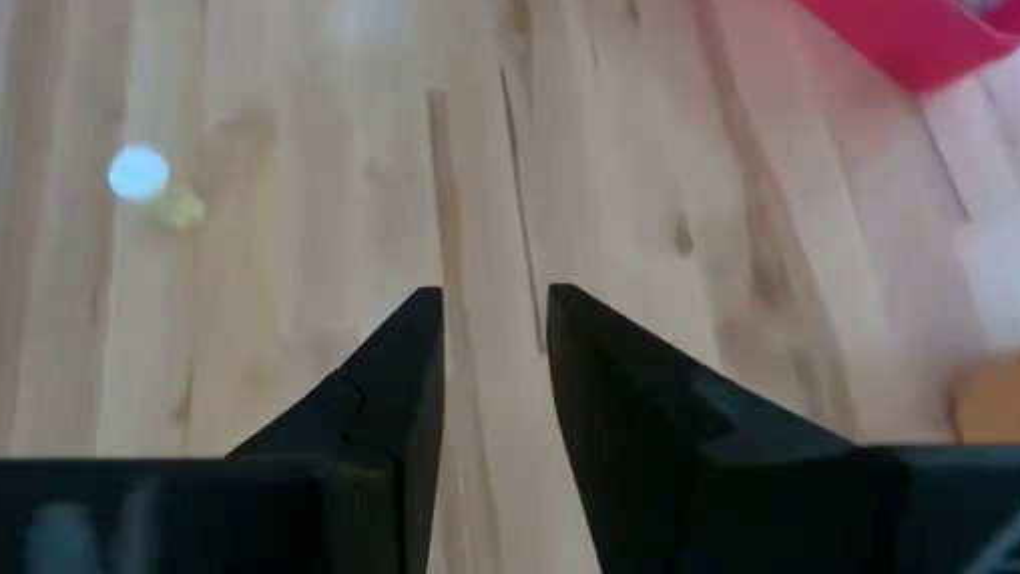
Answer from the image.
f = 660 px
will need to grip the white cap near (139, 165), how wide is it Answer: approx. 3 centimetres
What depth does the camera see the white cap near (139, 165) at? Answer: approx. 30 centimetres
